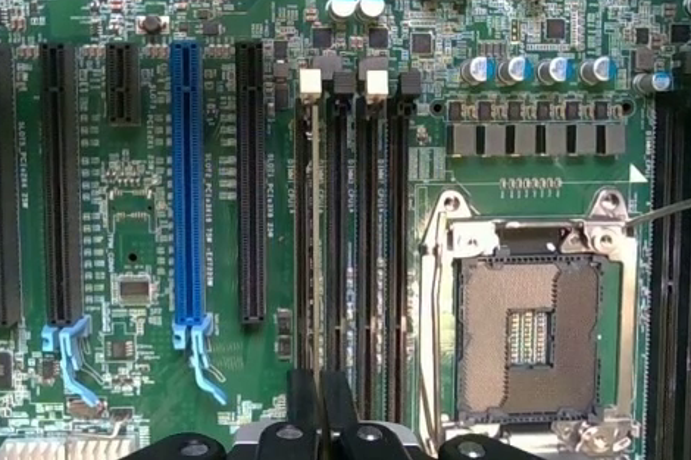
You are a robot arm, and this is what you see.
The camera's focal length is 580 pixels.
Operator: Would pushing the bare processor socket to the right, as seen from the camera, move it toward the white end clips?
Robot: No
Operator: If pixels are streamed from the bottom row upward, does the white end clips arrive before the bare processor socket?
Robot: No
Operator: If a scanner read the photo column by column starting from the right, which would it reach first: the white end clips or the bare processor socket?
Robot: The bare processor socket
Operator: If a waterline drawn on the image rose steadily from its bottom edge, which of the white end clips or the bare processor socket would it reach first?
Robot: The bare processor socket
